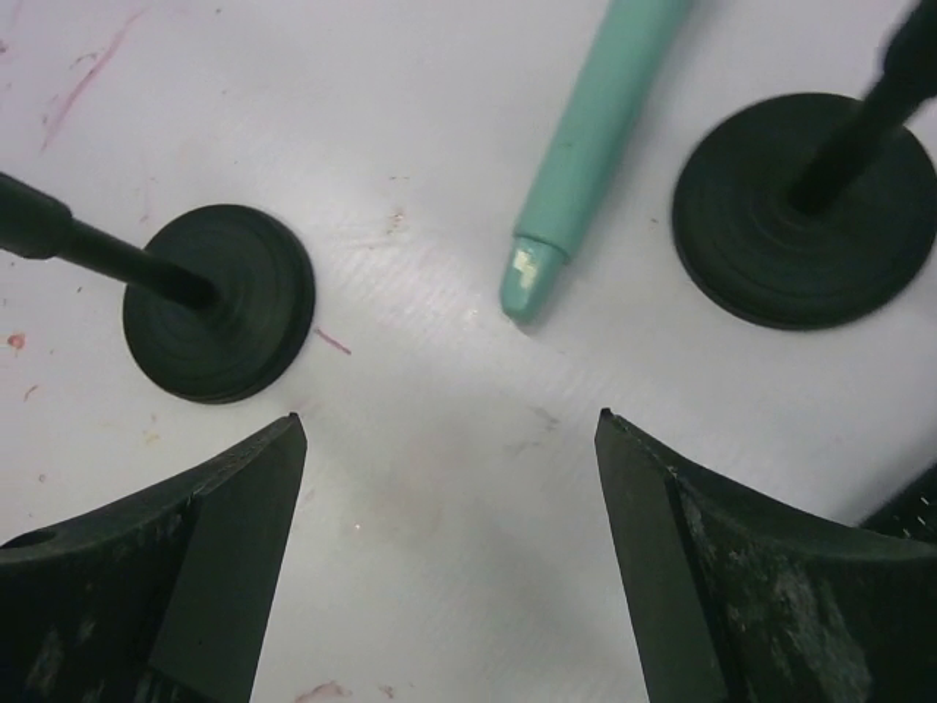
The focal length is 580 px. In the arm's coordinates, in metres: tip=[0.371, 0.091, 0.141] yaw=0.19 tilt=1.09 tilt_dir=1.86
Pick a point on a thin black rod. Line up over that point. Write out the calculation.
Thin black rod: at (886, 109)
Going straight down, the gripper lands at: (511, 451)
Error right in the image: about 0.131 m
Error up in the image: about 0.097 m
Image right, in the arm's axes = (cos(yaw), sin(yaw)) = (cos(0.19), sin(0.19)) = (0.982, 0.189)
Image up, in the arm's axes = (-sin(yaw), cos(yaw)) = (-0.189, 0.982)
Move = error right * image right + error up * image up = 0.131 * (0.982, 0.189) + 0.097 * (-0.189, 0.982) = (0.110, 0.120) m
Goal = tip + move = (0.371, 0.091) + (0.110, 0.120) = (0.481, 0.211) m
Length of the move = sqrt(0.110^2 + 0.120^2) = 0.163 m
Lined up already (within 0.02 m)? 0.163 >= 0.02, so no
